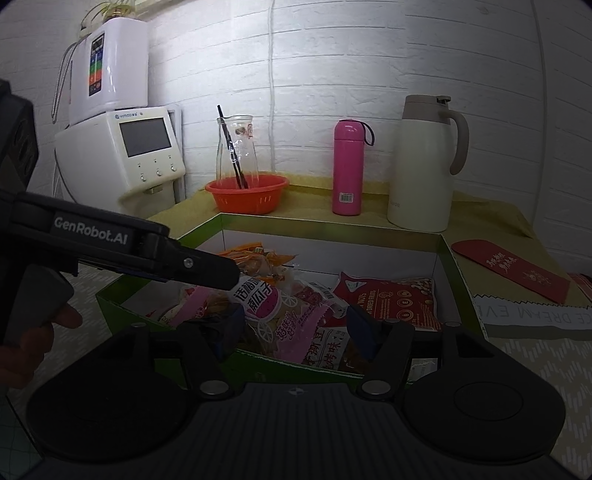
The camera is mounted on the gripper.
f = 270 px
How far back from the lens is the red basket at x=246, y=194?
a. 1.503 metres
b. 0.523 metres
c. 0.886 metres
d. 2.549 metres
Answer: b
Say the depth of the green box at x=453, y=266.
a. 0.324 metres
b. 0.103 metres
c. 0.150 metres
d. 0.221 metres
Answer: d
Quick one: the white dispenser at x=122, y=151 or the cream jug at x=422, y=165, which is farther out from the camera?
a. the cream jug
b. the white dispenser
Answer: b
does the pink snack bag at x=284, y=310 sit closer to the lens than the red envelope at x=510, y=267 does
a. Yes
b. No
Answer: a
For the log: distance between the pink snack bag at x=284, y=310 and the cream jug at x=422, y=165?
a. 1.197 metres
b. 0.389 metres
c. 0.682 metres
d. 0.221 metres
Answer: b
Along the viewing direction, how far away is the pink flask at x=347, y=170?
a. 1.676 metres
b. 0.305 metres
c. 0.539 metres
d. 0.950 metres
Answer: c
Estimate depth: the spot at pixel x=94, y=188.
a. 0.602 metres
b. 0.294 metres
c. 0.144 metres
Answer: a
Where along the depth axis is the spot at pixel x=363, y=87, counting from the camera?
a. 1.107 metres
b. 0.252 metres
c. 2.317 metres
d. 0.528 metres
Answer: d
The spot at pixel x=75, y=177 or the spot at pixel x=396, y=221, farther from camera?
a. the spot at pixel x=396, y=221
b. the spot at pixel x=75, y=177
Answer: b
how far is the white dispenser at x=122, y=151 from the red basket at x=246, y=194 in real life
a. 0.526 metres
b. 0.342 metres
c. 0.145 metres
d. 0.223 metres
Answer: b
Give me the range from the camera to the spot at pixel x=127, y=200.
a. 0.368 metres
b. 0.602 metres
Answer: b
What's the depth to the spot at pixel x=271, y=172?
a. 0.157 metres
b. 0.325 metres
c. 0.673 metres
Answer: c
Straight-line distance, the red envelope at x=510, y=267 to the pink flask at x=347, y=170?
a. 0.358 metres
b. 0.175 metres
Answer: a
